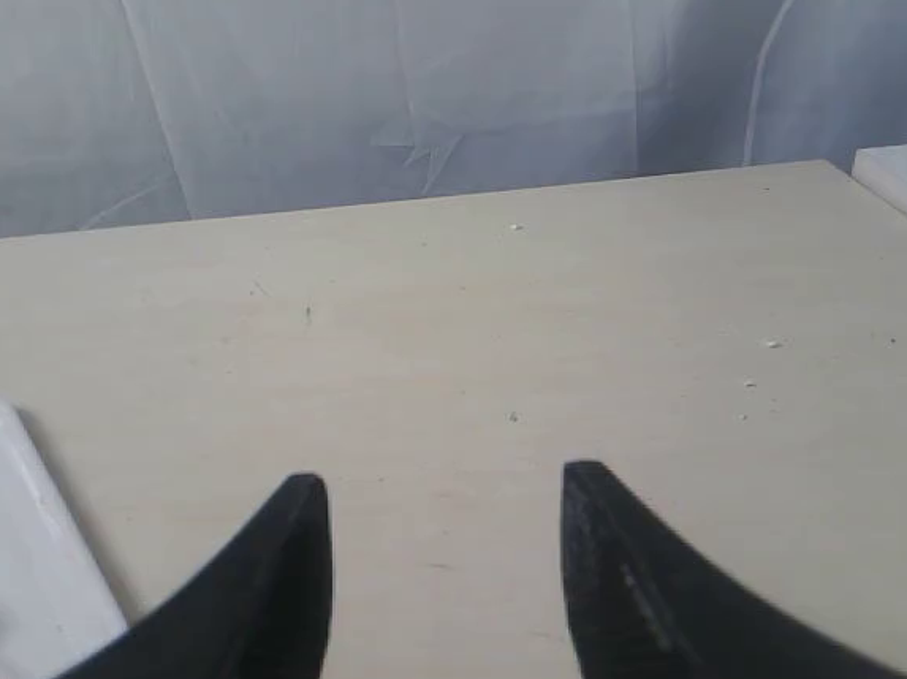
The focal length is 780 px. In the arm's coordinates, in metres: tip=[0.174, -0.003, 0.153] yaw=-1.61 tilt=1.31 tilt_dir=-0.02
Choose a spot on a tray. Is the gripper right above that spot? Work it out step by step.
Tray: pixel (3, 523)
Going straight down, the gripper lands: below the picture
Gap right in the picture ≈ -0.210 m
Gap up in the picture ≈ 0.166 m
Picture right, in the arm's axes = (cos(yaw), sin(yaw)) = (cos(-1.61), sin(-1.61)) = (-0.039, -0.999)
Picture up, in the arm's axes = (-sin(yaw), cos(yaw)) = (0.999, -0.039)
Move = gap right × picture right + gap up × picture up = -0.210 × (-0.039, -0.999) + 0.166 × (0.999, -0.039) = (0.174, 0.203) m
Goal = tip + move = (0.174, -0.003) + (0.174, 0.203) = (0.348, 0.200) m
Length of the move = √(0.174² + 0.203²) = 0.267 m
Lined up (within 0.02 m)? 0.267 ≥ 0.02, so no
